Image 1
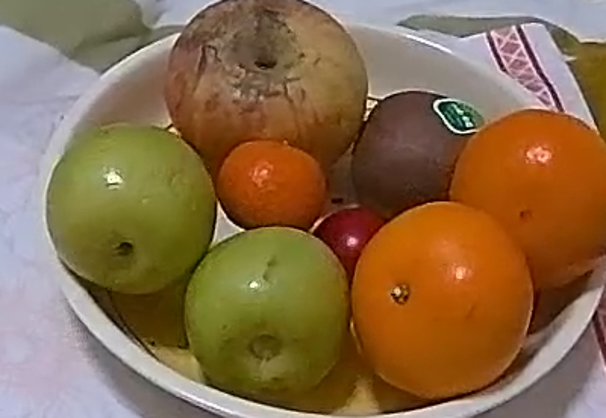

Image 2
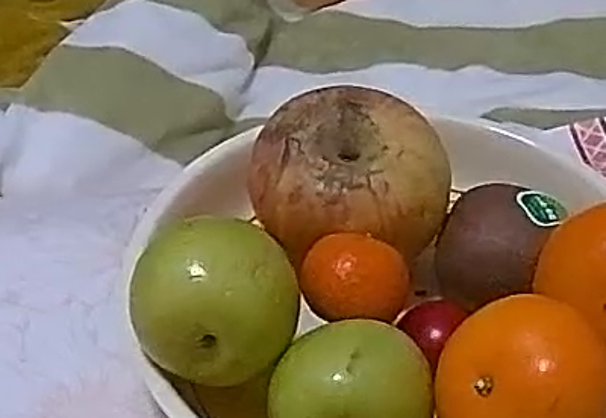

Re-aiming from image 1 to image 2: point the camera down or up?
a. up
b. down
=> a
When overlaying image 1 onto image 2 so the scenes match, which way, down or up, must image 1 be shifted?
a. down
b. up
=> a
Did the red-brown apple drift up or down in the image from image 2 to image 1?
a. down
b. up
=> b
